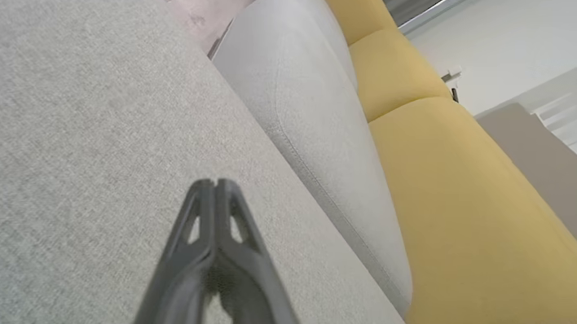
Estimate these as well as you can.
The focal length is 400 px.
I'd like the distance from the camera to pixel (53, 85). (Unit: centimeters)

17.2 centimeters

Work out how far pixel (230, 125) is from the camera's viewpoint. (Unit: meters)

0.333 meters

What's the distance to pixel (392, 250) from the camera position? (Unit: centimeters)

82.8 centimeters

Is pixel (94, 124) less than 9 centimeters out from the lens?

no

